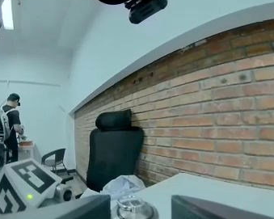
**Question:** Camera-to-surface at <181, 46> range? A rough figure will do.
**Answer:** 25 inches.

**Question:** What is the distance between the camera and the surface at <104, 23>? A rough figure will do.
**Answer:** 54 inches.

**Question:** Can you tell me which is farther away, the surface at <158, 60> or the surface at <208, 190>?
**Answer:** The surface at <158, 60>.

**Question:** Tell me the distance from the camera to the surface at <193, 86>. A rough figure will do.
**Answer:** 24 inches.

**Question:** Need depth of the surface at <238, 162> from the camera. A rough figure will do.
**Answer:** 15 inches.

